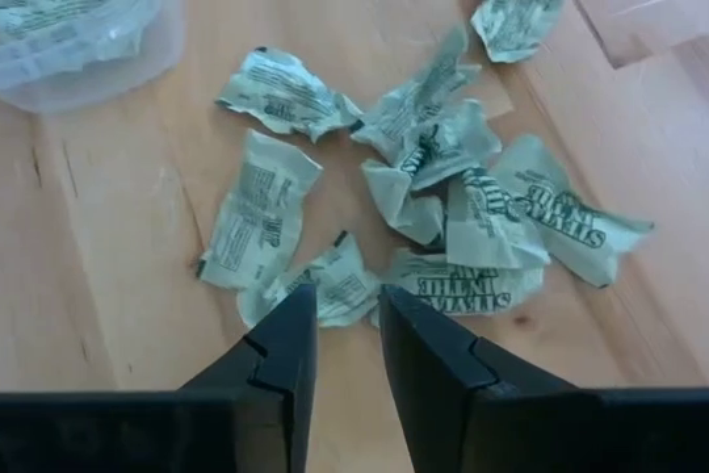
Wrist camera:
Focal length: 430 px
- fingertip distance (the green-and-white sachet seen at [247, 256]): 5.8 centimeters
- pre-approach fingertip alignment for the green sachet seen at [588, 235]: 8.4 centimeters right; 0.3 centimeters up
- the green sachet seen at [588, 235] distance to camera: 14.7 centimeters
